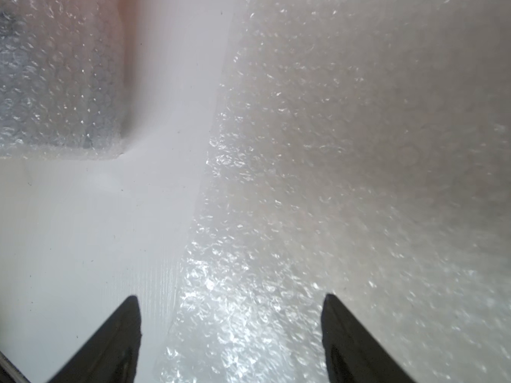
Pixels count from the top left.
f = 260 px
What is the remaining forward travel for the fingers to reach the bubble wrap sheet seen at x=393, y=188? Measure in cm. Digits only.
6.3
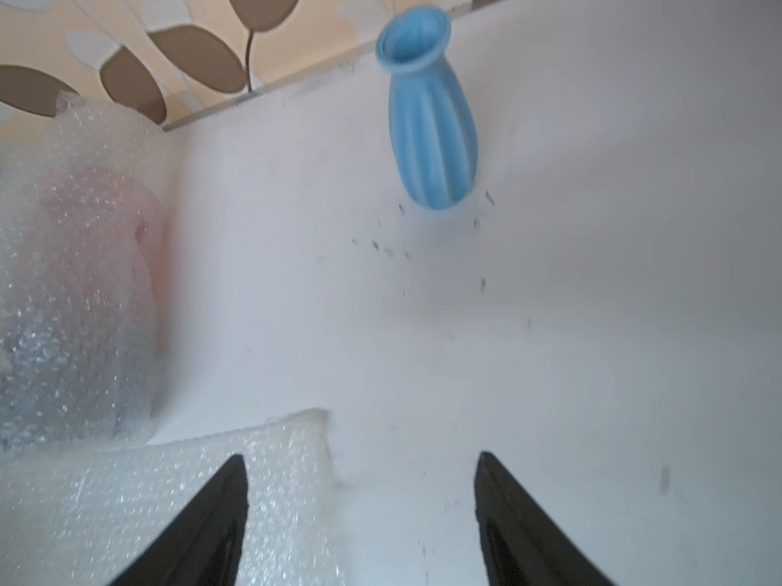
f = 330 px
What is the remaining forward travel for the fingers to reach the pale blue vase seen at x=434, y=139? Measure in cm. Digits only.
17.2
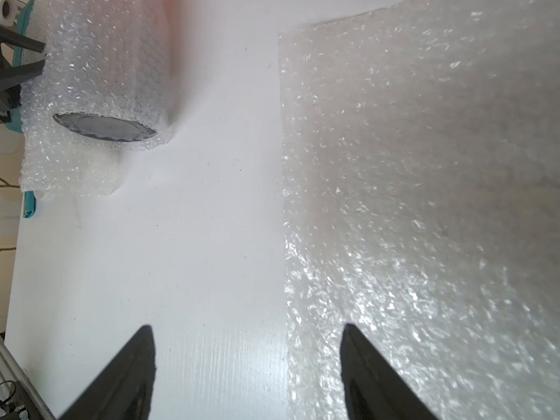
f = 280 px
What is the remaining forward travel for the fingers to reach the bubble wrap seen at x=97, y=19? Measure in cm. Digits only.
20.9
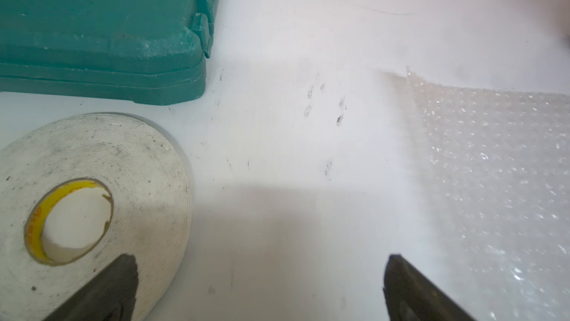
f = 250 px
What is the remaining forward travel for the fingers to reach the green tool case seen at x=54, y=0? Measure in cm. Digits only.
9.9
